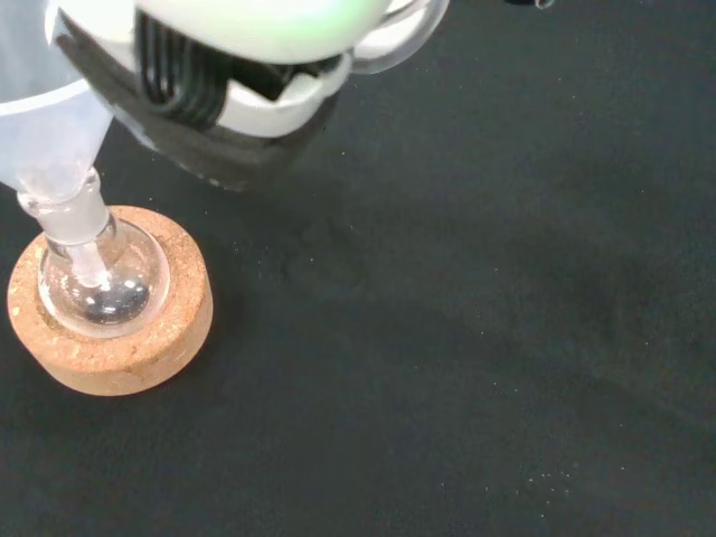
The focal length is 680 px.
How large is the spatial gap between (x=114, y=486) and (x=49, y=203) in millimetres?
117

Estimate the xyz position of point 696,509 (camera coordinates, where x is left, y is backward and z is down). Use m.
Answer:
(-0.139, -0.286, 0.100)

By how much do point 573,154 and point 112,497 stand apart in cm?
28.3

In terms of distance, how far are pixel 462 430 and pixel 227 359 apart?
10.7cm

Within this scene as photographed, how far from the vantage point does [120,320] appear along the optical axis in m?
0.274

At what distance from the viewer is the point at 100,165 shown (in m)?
0.346

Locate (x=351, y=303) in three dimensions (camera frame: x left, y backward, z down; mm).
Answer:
(4, -320, 16)

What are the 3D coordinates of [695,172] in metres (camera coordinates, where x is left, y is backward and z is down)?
(-0.183, -0.377, -0.053)

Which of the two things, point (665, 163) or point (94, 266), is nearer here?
point (94, 266)

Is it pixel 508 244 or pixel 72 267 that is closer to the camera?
pixel 72 267

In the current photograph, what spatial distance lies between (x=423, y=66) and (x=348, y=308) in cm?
16.5

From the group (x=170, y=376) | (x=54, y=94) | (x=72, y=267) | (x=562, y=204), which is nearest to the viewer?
(x=54, y=94)

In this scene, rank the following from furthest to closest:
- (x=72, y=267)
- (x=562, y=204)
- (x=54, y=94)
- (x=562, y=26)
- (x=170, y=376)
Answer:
1. (x=562, y=26)
2. (x=562, y=204)
3. (x=170, y=376)
4. (x=72, y=267)
5. (x=54, y=94)

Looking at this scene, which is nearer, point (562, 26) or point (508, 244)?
point (508, 244)

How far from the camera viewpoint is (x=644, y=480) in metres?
0.291

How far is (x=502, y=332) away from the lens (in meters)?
0.319

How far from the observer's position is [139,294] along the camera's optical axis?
278 mm

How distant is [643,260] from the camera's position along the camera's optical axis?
0.346m

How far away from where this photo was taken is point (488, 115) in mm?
385

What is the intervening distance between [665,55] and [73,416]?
0.385 meters

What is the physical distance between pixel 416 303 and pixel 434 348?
0.024 metres

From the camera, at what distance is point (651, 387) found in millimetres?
312

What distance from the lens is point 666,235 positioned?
0.355m
